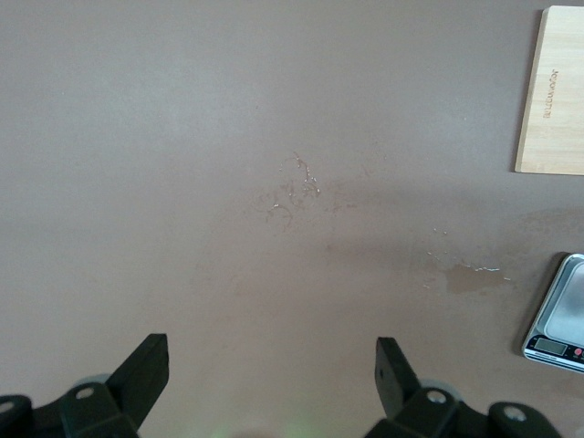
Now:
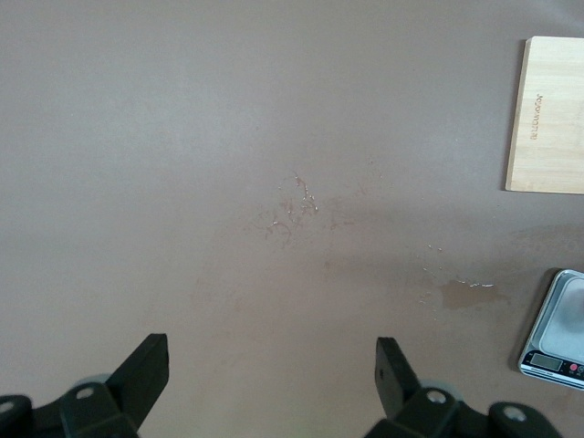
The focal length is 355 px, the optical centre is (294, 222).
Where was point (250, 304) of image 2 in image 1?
[251, 288]
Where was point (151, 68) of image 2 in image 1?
[145, 44]
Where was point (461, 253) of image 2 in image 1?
[467, 236]
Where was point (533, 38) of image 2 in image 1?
[551, 8]
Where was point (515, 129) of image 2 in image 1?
[527, 107]
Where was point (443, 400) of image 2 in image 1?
on the gripper
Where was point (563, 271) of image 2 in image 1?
[572, 255]
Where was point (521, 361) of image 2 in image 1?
[525, 346]
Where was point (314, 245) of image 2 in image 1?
[316, 229]
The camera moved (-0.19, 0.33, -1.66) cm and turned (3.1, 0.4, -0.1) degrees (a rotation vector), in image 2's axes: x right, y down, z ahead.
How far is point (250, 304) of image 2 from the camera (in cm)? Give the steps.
In image 1: (251, 288)
Lens distortion: small
Corrected for the turn = (251, 288) rotated by (-3.1, -0.4, 0.1) degrees = (248, 308)
Shift in y = 308 - 304 = 4 px, too small to triangulate
Depth: about 62.2 cm
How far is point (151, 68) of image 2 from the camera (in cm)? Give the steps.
In image 1: (145, 44)
Lens distortion: small
Corrected for the turn = (145, 44) rotated by (-3.1, -0.4, 0.1) degrees = (146, 67)
Shift in x = 146 - 151 = -5 px, too small to triangulate
Depth: about 55.6 cm
